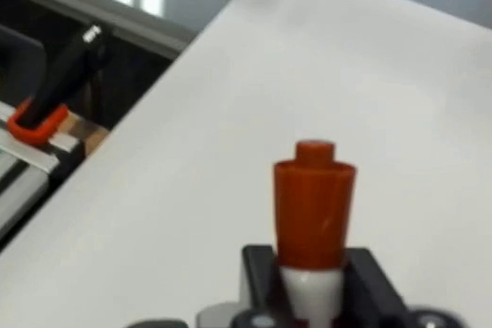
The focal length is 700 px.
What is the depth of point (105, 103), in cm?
50.9
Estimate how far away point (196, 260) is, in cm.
42.2
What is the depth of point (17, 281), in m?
0.403
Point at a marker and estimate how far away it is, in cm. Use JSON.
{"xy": [314, 180], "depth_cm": 15.3}
